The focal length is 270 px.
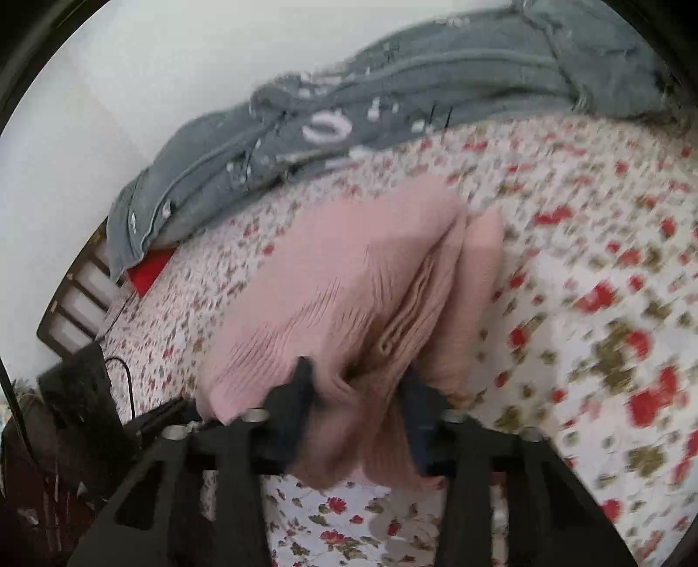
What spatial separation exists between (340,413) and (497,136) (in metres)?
0.400

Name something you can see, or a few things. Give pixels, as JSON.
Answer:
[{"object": "flowered spread", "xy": [589, 305]}]

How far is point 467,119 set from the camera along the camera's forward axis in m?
0.343

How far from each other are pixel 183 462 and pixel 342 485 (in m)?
0.121

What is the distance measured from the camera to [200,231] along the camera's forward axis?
73.0 centimetres

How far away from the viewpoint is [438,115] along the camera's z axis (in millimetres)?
361

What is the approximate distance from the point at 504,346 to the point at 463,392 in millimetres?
36

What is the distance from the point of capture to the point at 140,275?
2.580 feet

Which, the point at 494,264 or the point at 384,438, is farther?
the point at 494,264

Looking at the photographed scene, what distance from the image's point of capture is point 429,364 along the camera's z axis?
13.1 centimetres

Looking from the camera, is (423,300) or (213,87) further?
(213,87)

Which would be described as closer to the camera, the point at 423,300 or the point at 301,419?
the point at 301,419

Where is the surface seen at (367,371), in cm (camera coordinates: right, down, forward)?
(0.5, 3.1, 10.9)

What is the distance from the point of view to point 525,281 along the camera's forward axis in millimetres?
152

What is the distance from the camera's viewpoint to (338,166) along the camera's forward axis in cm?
46.8

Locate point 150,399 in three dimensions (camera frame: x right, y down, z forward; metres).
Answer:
(-0.349, 0.176, 0.335)

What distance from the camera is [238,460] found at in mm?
57

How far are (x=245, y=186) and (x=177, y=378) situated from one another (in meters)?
0.455
